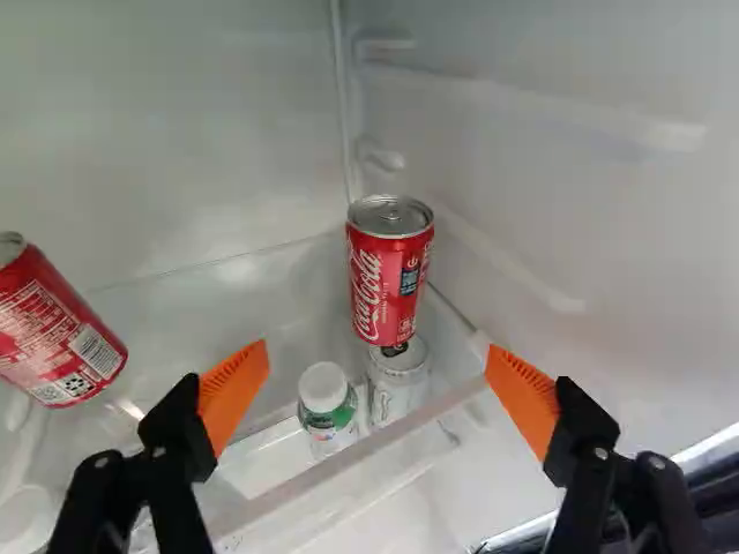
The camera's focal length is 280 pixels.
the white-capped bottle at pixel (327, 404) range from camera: 227 millimetres
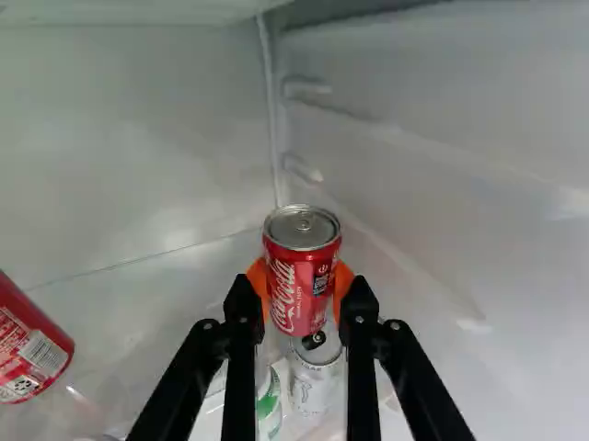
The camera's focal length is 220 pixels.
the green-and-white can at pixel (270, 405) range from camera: 209 millimetres
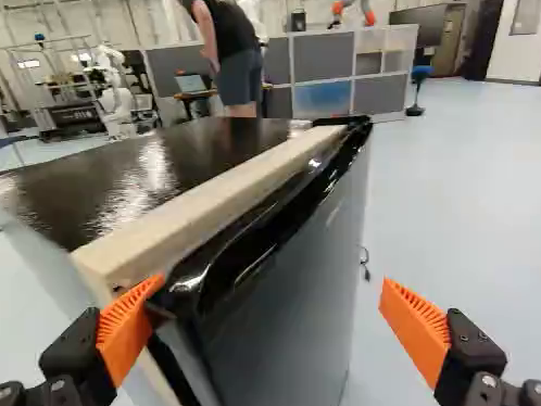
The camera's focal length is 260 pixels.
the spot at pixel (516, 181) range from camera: 1933 millimetres
